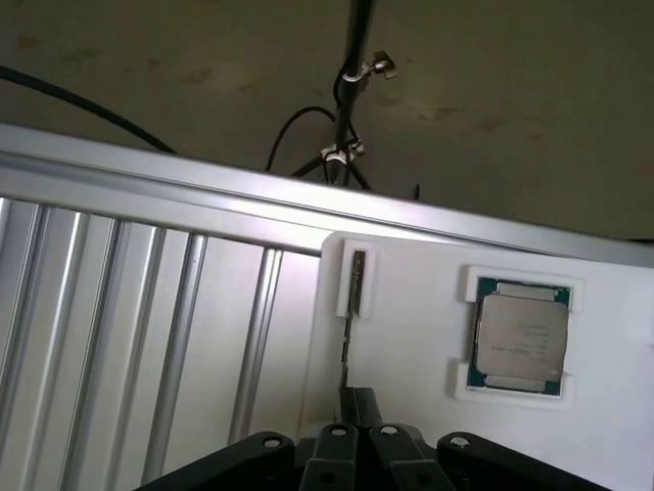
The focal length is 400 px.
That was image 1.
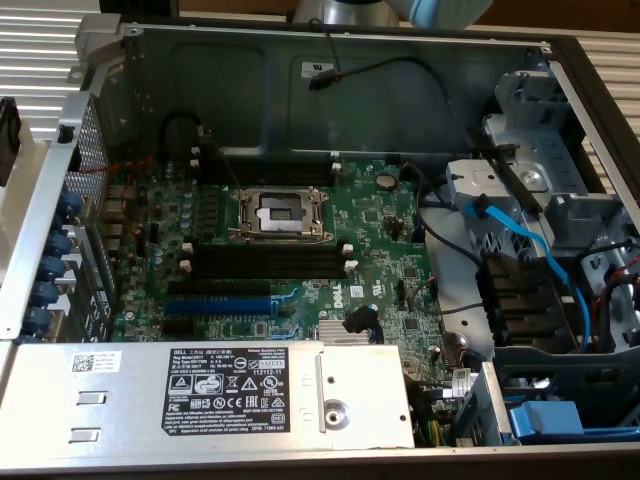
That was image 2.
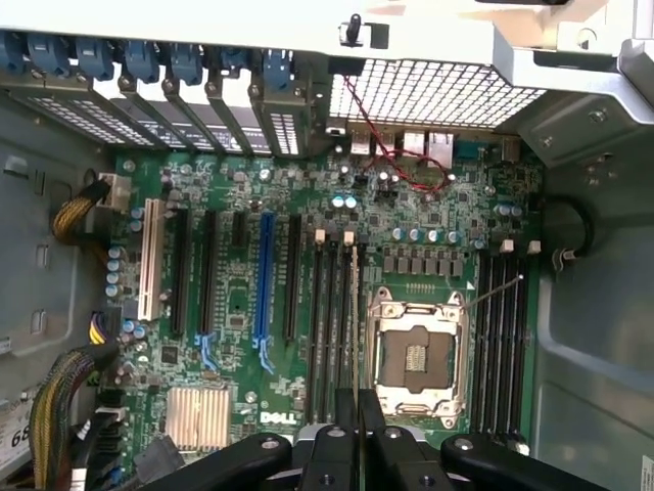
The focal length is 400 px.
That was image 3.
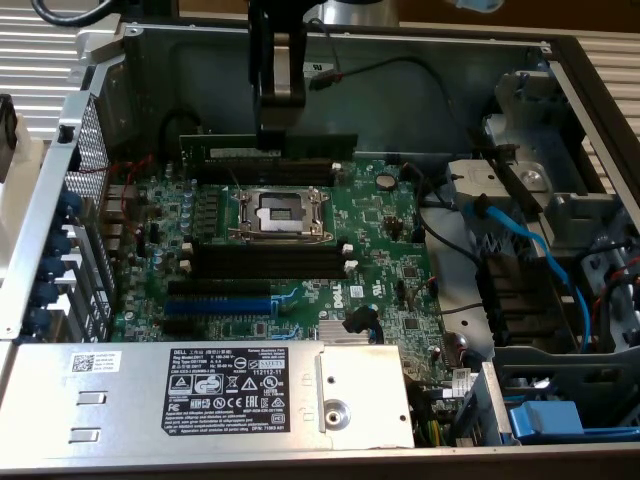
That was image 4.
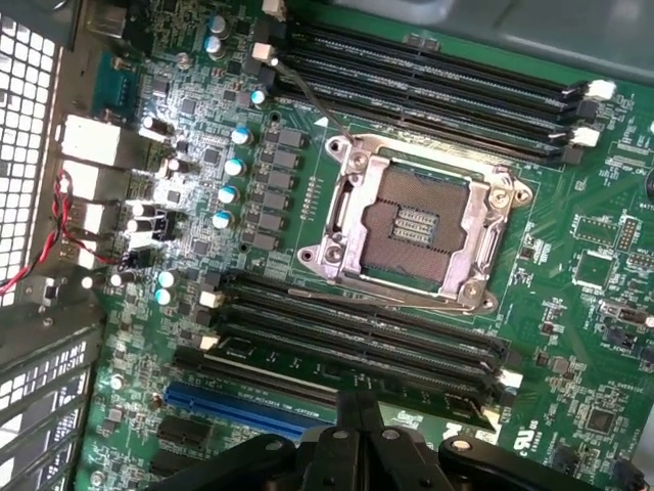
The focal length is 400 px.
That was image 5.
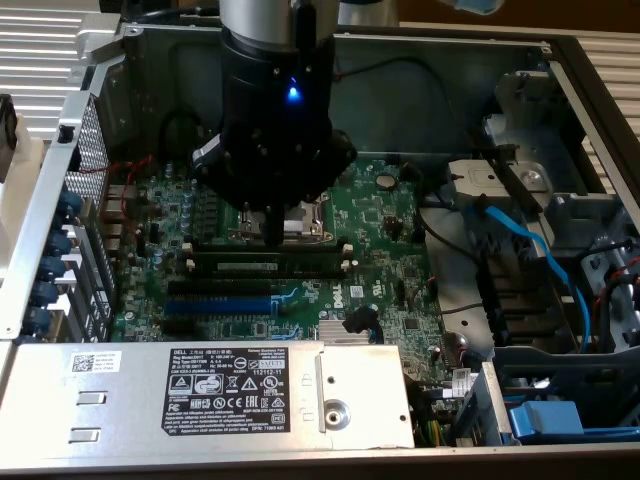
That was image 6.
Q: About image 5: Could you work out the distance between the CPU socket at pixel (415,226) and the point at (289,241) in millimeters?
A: 63 mm
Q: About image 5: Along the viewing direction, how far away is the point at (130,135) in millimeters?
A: 182 mm
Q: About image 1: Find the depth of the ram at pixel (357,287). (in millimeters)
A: 182 mm
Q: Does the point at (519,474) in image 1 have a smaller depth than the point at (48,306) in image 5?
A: yes
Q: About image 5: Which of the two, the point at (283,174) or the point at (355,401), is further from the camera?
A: the point at (283,174)
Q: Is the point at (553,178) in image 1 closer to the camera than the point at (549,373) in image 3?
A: no
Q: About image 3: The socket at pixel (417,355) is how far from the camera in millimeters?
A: 301 mm
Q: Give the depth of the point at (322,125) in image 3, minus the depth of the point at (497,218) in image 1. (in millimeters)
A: 66 mm
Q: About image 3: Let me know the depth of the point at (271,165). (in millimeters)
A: 302 mm
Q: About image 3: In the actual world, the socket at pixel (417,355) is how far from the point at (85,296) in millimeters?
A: 242 mm
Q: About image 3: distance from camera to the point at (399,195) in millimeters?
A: 304 mm
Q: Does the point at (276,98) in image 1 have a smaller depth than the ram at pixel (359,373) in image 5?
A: no
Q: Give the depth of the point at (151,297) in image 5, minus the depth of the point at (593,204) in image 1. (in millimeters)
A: -902 mm
